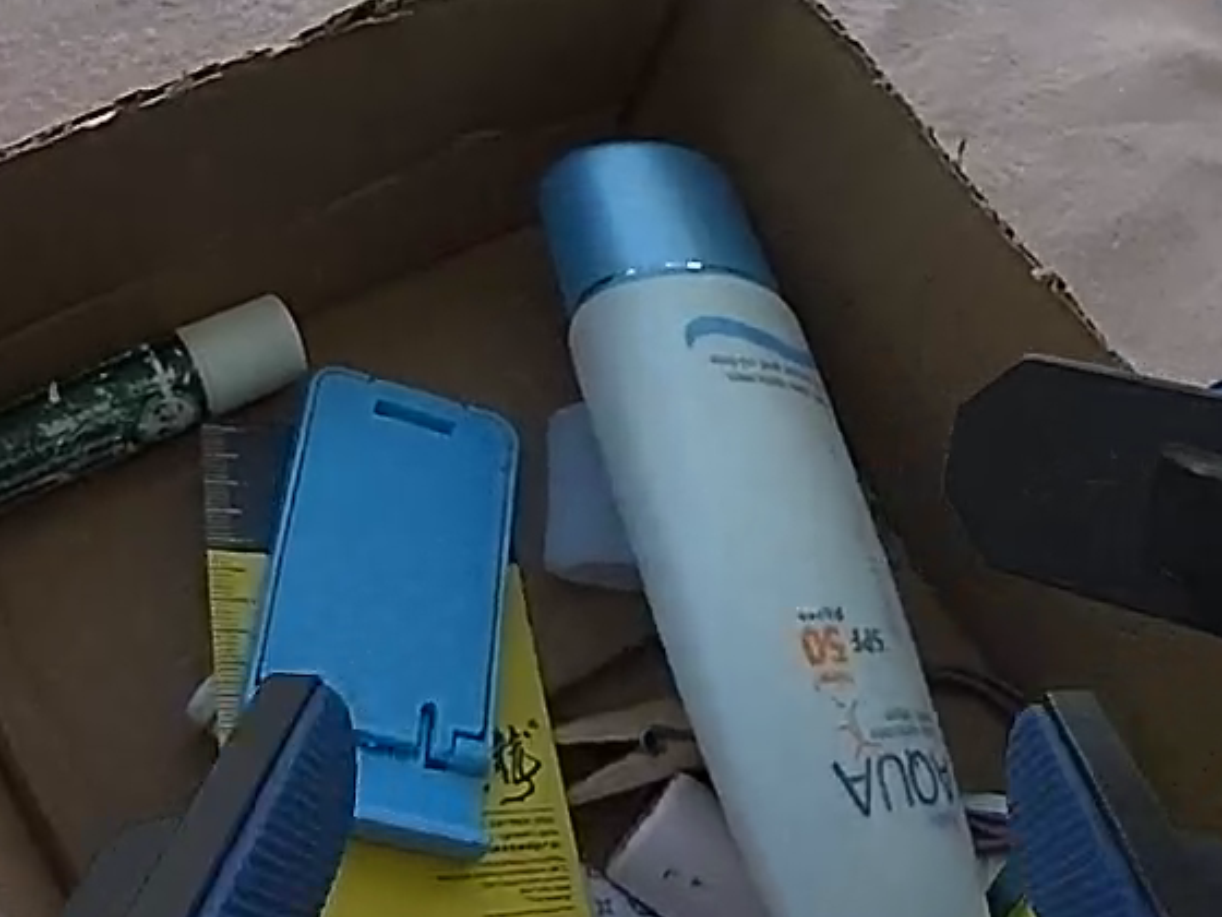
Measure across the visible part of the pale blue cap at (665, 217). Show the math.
Physical span ~ 3.2 cm
Opposite edges: (547, 233), (741, 207)
Apparent span = sqrt((741 - 547)**2 + (233 - 207)**2) = 196 px
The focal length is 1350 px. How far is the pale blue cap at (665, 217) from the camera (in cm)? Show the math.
Depth = focal length * physical span / apparent span = 1350 * 3.2 / 196 = 22.0 cm
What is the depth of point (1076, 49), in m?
0.34
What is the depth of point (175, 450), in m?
0.21
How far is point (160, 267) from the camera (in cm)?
19.3
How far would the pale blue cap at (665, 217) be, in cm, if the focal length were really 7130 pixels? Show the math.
Depth = focal length * physical span / apparent span = 7130 * 3.2 / 196 = 116.4 cm
